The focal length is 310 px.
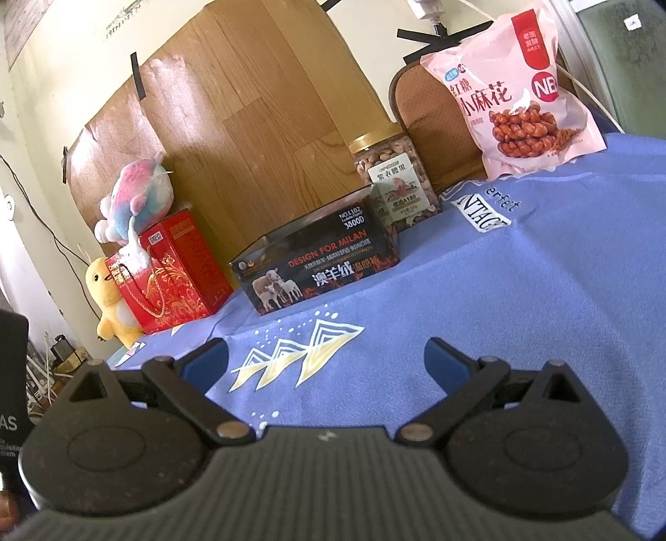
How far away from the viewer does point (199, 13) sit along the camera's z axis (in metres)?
0.409

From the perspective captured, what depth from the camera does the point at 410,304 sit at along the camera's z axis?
253 mm

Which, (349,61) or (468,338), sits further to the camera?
(349,61)

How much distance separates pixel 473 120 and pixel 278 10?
38.5 centimetres

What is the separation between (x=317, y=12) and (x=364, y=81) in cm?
16.0

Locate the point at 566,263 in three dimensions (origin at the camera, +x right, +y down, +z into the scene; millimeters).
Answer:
(177, -2, 177)

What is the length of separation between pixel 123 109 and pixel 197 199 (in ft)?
0.946

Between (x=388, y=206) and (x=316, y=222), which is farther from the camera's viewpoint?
(x=388, y=206)

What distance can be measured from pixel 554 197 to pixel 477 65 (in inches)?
8.91

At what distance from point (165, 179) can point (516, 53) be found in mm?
616

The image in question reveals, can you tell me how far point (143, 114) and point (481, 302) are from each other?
2.227ft

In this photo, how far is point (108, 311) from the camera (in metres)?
0.570

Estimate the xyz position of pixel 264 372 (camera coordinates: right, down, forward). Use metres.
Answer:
(-0.055, 0.099, 0.274)

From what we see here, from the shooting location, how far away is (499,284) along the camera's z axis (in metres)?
0.208

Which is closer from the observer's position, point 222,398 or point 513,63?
point 222,398

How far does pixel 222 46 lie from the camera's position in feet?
1.444

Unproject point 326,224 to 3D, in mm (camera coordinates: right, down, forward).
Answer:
(2, -47, 340)

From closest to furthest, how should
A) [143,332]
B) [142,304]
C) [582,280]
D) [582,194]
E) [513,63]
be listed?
[582,280] < [582,194] < [513,63] < [142,304] < [143,332]

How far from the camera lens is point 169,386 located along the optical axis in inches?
2.72

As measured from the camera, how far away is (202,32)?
42.8 centimetres

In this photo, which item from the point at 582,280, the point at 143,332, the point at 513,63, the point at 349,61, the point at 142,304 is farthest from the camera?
the point at 143,332

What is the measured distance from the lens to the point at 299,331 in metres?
0.312

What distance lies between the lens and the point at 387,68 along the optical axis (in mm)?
444
